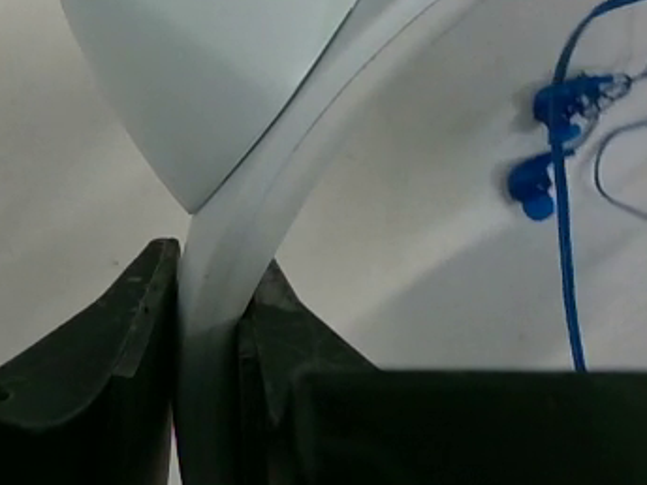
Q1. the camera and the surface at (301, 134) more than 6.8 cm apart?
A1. Yes.

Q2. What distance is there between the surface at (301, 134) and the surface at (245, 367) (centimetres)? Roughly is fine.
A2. 3 cm.

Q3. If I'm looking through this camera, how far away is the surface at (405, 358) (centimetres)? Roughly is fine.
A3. 32 cm.

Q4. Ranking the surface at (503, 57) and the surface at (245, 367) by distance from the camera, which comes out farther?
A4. The surface at (503, 57).

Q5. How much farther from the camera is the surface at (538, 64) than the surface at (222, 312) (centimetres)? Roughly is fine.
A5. 18 cm.

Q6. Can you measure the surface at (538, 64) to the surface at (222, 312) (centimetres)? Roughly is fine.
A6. 22 cm.

